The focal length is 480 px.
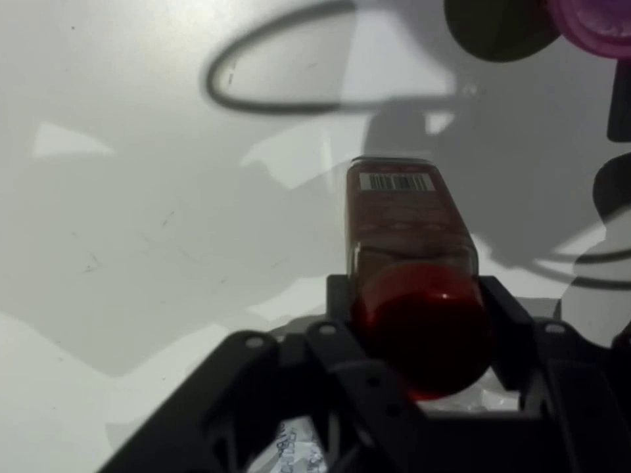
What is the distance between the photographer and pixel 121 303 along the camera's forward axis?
28.1cm

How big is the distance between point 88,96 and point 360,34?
0.125 m

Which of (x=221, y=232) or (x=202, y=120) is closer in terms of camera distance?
(x=202, y=120)

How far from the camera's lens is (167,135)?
0.227 metres

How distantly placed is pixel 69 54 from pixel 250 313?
0.513 feet

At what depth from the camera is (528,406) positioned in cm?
11.4

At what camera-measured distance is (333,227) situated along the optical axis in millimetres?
246

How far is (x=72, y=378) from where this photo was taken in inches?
12.43

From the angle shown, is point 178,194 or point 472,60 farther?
point 178,194

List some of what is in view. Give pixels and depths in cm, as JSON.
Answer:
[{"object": "plastic bag", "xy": [298, 450], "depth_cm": 20.3}, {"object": "red-capped bottle", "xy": [402, 224], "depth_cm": 16.5}, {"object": "barcode", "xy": [396, 182], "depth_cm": 19.4}]

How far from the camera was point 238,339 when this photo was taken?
118 millimetres

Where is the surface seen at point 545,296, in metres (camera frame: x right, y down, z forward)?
(0.125, 0.033, 0.259)

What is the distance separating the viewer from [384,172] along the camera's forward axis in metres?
0.204

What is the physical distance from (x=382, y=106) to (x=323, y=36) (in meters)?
0.039

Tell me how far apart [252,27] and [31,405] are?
0.295 metres

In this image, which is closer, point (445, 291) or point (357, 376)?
point (357, 376)

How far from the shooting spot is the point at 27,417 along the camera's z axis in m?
0.340

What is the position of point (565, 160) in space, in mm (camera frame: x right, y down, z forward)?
(115, -35, 220)
